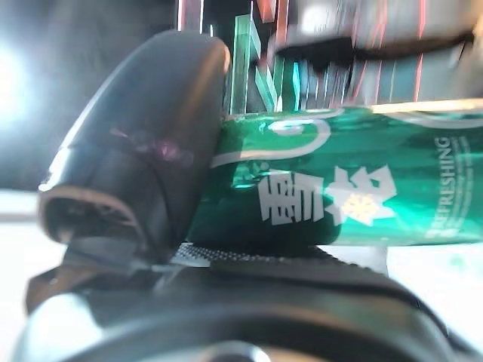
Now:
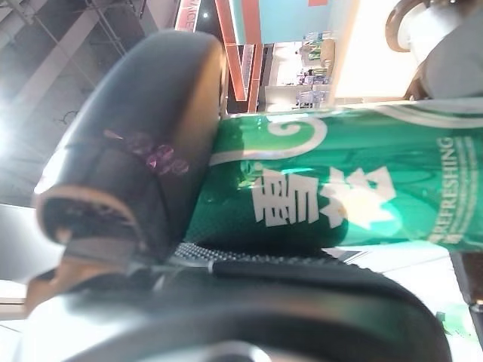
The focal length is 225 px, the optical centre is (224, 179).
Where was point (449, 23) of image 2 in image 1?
out of view
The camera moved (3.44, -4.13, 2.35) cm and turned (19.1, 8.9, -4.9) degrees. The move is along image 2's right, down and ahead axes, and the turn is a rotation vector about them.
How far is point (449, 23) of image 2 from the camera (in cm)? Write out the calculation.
Match in image 1: out of view, so can't triangulate
Depth by eye ≈ 14.7 cm
